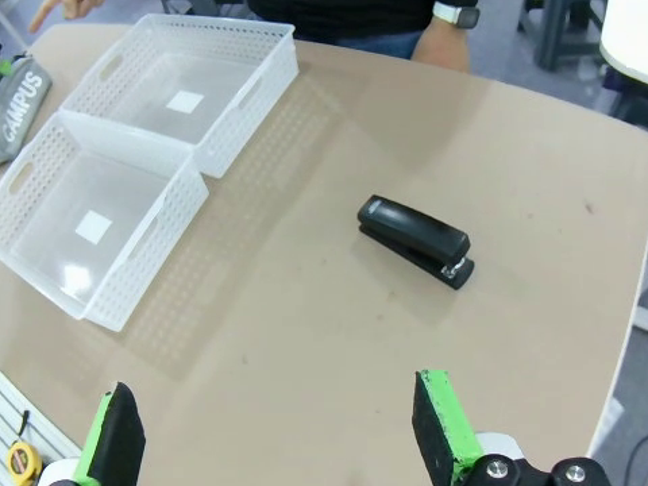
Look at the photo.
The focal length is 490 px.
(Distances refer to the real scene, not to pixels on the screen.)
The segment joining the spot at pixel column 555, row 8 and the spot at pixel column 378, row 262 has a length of 1524 millimeters.
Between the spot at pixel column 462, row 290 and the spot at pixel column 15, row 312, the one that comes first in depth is the spot at pixel column 462, row 290.
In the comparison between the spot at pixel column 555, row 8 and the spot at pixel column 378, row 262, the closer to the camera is the spot at pixel column 378, row 262.
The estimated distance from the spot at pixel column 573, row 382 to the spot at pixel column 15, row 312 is 645 millimeters.
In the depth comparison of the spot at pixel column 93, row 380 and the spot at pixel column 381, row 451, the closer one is the spot at pixel column 381, row 451.
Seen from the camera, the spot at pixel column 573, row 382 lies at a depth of 381 millimeters.
